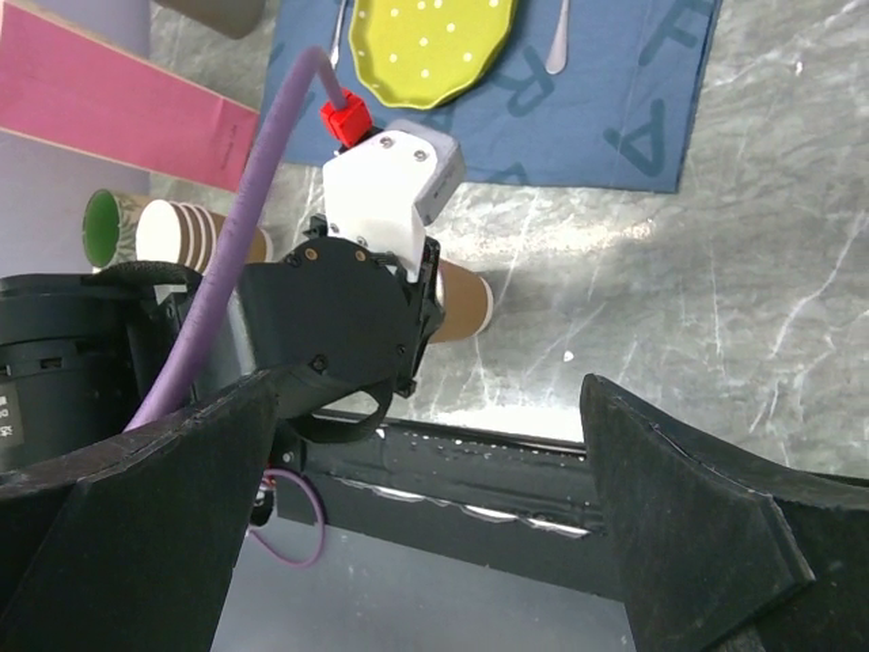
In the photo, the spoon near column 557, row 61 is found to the right of the gripper.
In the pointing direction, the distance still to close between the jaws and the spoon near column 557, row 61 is 15.1 inches.
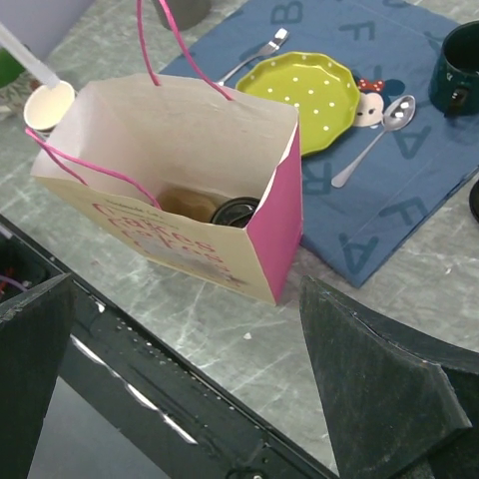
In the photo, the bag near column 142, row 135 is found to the left of the gripper.
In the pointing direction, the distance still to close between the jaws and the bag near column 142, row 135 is 11.9 inches.
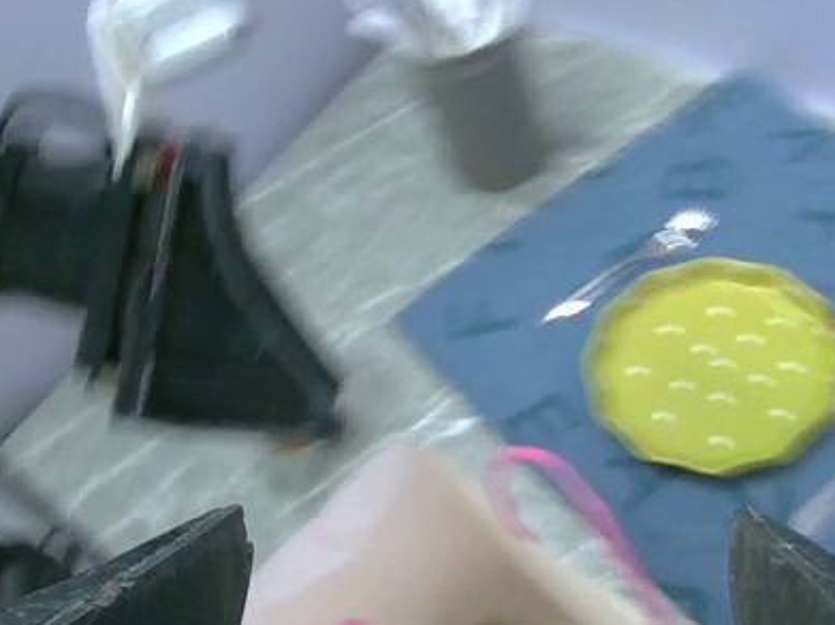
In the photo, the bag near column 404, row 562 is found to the left of the gripper.
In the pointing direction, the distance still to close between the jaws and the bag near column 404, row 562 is 5.9 inches.
